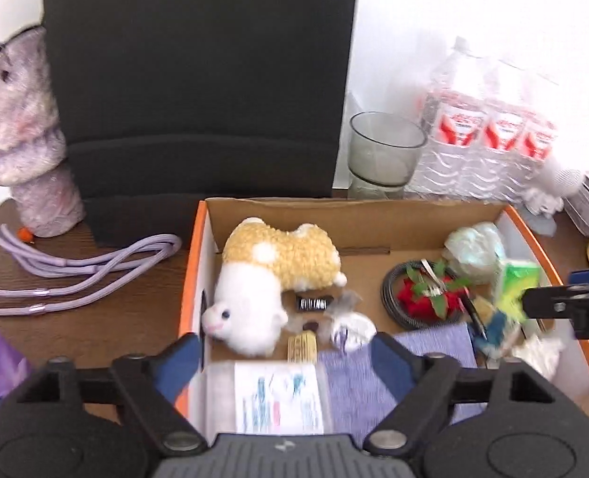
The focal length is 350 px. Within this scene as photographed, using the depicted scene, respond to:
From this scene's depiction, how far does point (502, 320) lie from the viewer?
0.891 feet

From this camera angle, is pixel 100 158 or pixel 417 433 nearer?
pixel 417 433

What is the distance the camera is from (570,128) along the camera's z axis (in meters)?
0.38

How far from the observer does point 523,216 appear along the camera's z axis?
1.430ft

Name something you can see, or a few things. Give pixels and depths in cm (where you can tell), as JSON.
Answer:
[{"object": "purple cord", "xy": [66, 273]}, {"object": "cardboard box", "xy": [382, 211], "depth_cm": 33.1}, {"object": "vase", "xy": [23, 134], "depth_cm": 25.4}]

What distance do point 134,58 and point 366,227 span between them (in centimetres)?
26.1

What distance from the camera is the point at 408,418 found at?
0.07 meters

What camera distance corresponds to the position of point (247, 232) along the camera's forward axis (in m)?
0.29

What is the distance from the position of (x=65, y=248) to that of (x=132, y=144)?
6.64 inches

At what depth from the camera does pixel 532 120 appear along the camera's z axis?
0.34 metres

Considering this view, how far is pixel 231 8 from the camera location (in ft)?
0.69

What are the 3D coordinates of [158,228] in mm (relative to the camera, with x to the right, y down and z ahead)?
(-139, -12, 342)

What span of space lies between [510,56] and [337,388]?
0.38 meters

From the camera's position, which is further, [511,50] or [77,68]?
[511,50]

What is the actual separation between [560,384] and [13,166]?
568mm

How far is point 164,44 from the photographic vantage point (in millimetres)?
225

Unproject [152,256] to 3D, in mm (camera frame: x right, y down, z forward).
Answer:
(-138, 17, 325)

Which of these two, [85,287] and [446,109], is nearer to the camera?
[85,287]
